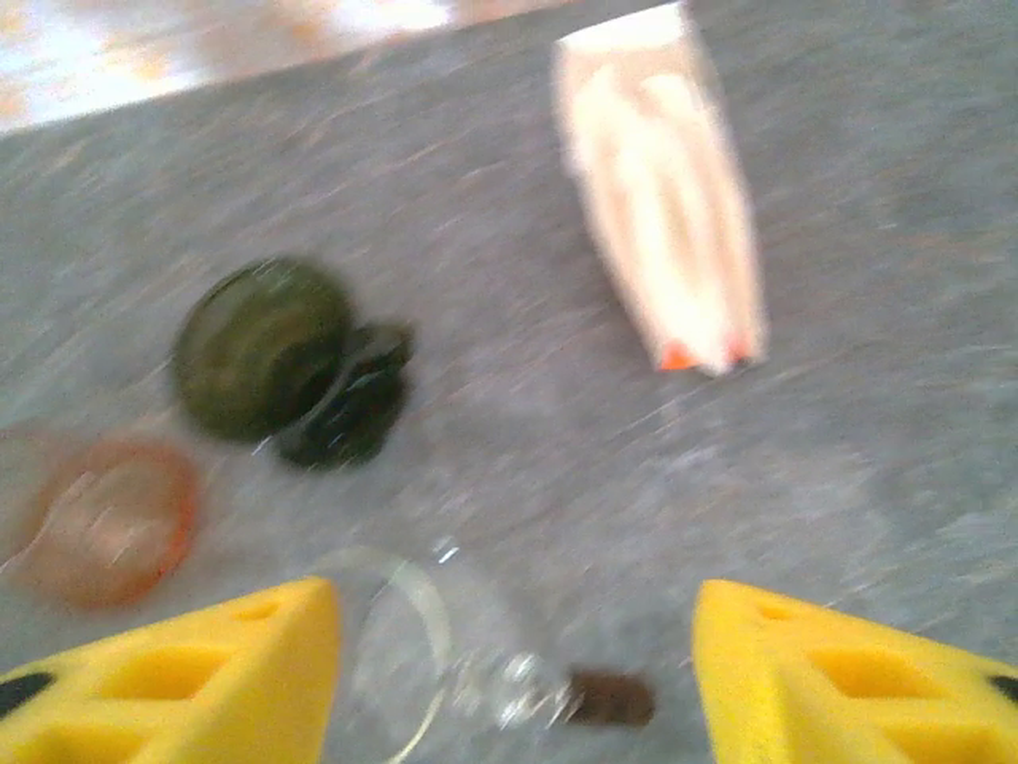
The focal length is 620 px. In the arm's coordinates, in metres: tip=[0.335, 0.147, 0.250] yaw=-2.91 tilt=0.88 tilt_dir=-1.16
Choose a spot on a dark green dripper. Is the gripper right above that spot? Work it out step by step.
Dark green dripper: pixel (277, 358)
Where the gripper would land: (620, 635)
Error right in the picture ~ -0.180 m
Error up in the picture ~ 0.146 m
Picture right, in the arm's axes = (cos(yaw), sin(yaw)) = (cos(-2.91), sin(-2.91)) = (-0.973, -0.230)
Picture up, in the arm's axes = (-sin(yaw), cos(yaw)) = (0.230, -0.973)
Move = error right * picture right + error up * picture up = -0.180 * (-0.973, -0.230) + 0.146 * (0.230, -0.973) = (0.209, -0.101) m
Target = tip + move = (0.335, 0.147) + (0.209, -0.101) = (0.544, 0.046) m
Length of the move = sqrt(0.209**2 + (-0.101)**2) = 0.232 m
Lined up (within 0.02 m)? 0.232 >= 0.02, so no
